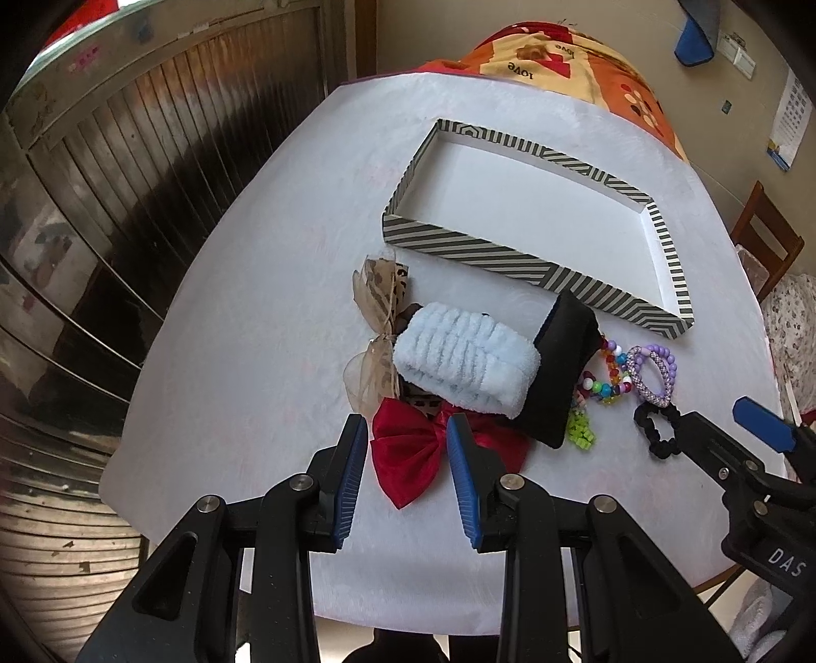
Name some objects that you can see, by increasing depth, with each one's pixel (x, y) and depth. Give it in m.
1. red bow: [407, 447]; 0.183 m
2. black scrunchie: [662, 449]; 0.191 m
3. beige sheer bow: [371, 376]; 0.199 m
4. colorful bead bracelet: [620, 382]; 0.225 m
5. purple bead bracelet: [661, 356]; 0.245 m

